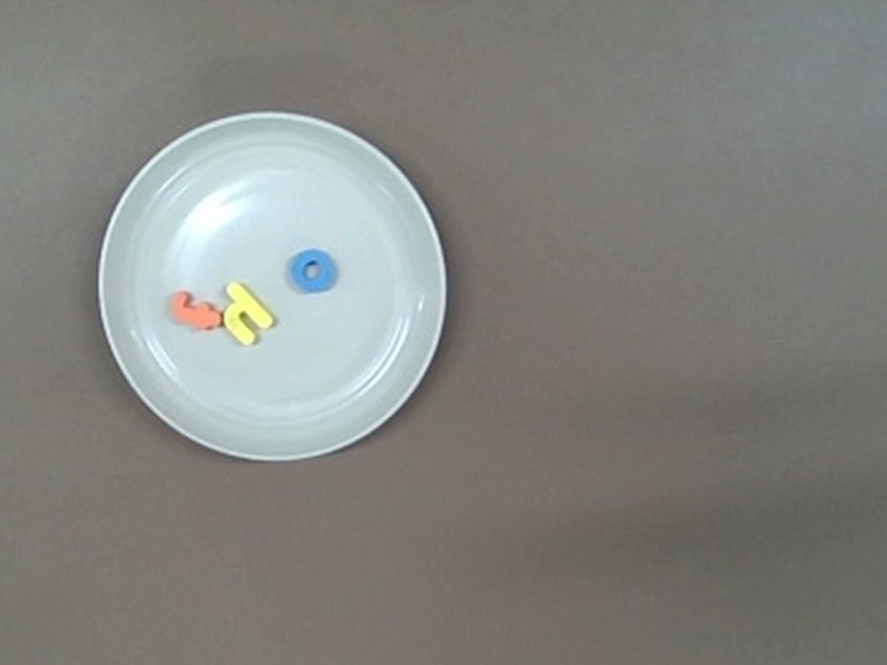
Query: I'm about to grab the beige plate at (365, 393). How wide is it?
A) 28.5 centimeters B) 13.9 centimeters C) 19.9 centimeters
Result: C
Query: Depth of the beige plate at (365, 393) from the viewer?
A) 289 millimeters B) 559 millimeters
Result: B
